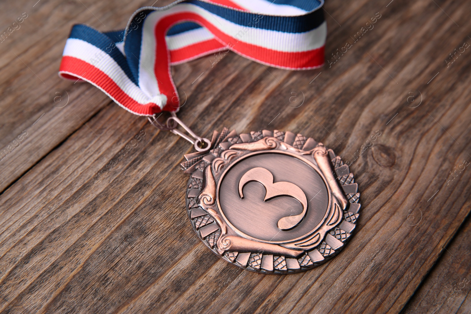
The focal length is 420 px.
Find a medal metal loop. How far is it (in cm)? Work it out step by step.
Location: (173, 129)
Opposite edges: (148, 116), (210, 147)
Apparent span = sqrt((210 - 148)^2 + (147 - 116)^2) = 69 px
True span: about 2.8 cm
Distance from the camera = focal length * true span / apparent span = 420 * 2.8 / 69 = 17.0 cm
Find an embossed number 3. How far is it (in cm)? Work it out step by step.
Location: (276, 192)
Opposite edges: (248, 170), (303, 217)
Apparent span = sqrt((303 - 248)^2 + (217 - 170)^2) = 72 px
True span: about 2.7 cm
Distance from the camera = focal length * true span / apparent span = 420 * 2.7 / 72 = 15.8 cm
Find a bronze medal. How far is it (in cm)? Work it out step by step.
Location: (270, 200)
Opposite edges: (188, 180), (355, 219)
Apparent span = sqrt((355 - 188)^2 + (219 - 180)^2) = 171 px
True span: about 6.3 cm
Distance from the camera = focal length * true span / apparent span = 420 * 6.3 / 171 = 15.5 cm
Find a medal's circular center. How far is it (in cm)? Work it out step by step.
Location: (273, 196)
Opposite edges: (218, 190), (328, 203)
Apparent span = sqrt((328 - 218)^2 + (203 - 190)^2) = 111 px
True span: about 4.0 cm
Distance from the camera = focal length * true span / apparent span = 420 * 4.0 / 111 = 15.1 cm
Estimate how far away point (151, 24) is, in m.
0.19
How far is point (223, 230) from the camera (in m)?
0.15
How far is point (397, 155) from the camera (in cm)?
17.3
